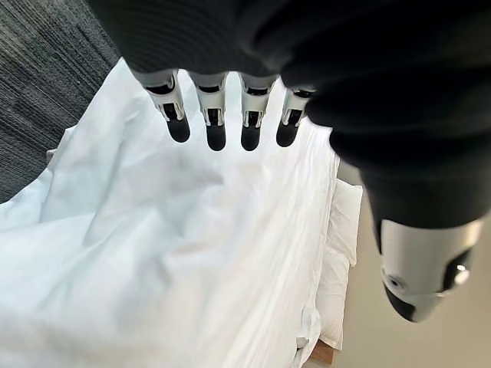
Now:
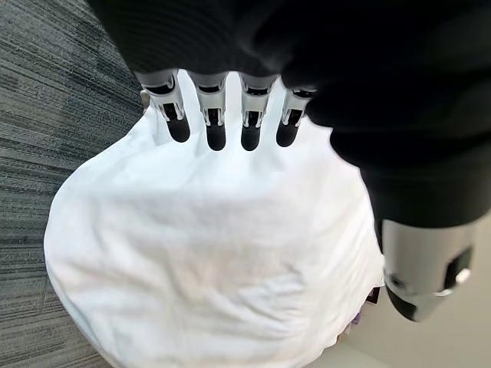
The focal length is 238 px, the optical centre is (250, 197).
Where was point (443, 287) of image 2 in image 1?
on the gripper
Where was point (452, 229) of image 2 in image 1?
on the gripper
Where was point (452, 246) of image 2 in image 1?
on the gripper
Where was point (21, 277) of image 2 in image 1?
out of view
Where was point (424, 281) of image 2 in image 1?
on the gripper
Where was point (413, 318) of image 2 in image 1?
on the gripper
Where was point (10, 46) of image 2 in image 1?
out of view
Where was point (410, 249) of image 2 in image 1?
on the gripper
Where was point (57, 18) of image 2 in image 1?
out of view
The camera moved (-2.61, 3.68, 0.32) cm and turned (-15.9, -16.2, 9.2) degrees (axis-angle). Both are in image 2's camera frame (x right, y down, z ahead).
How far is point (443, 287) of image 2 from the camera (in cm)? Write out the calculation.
Same point in image 1: it moves with the camera, so can't triangulate
Depth by eye ≈ 8.9 cm
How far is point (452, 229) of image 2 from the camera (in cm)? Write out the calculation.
Same point in image 1: it moves with the camera, so can't triangulate
Depth by eye ≈ 7.2 cm
